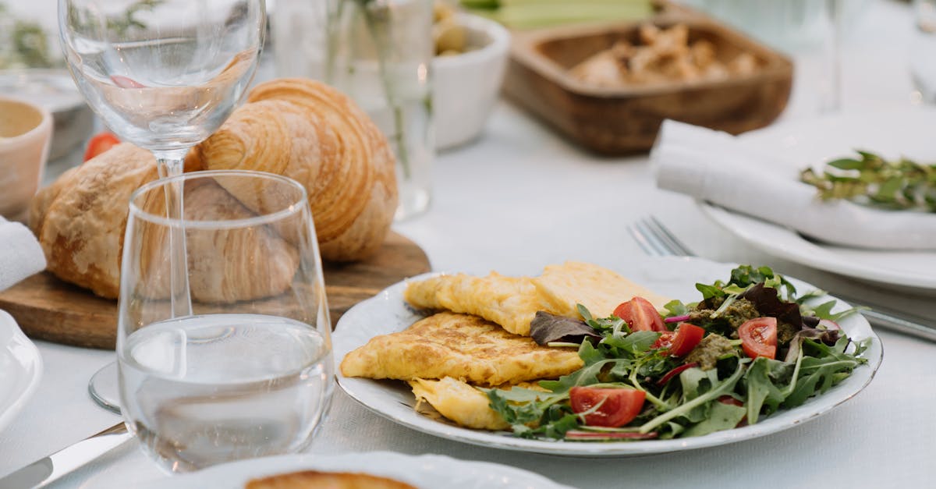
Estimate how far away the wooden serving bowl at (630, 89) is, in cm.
144.3
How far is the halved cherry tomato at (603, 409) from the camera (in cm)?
89.9
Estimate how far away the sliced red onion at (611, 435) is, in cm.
88.4
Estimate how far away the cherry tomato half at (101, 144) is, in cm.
121.3
